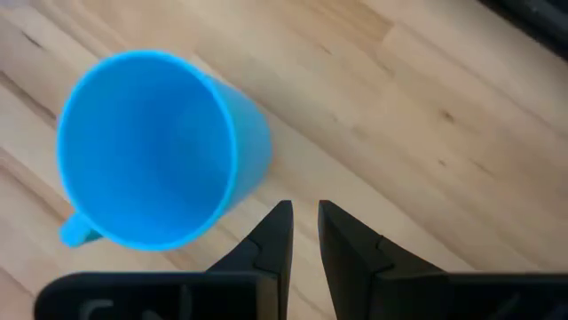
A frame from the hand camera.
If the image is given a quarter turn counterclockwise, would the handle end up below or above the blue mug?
below
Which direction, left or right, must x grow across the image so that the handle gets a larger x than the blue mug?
left
